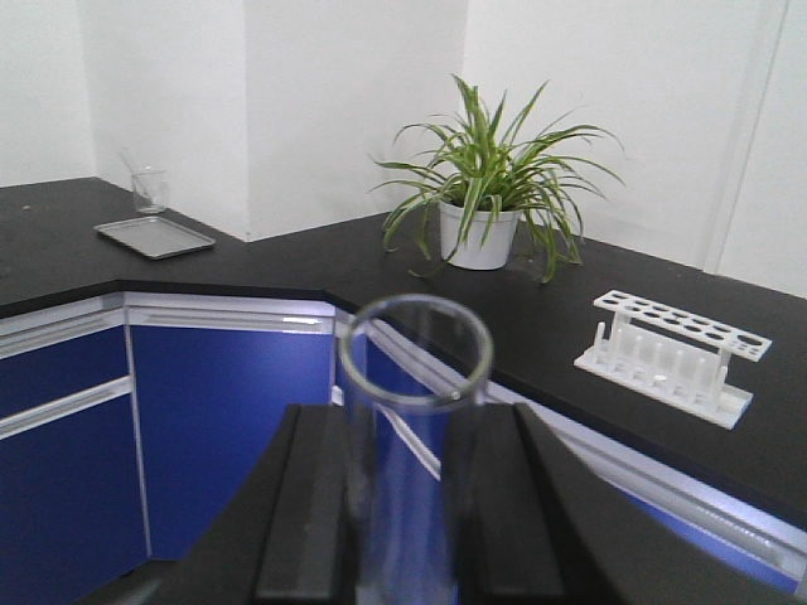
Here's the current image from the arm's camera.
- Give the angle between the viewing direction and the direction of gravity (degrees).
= 66
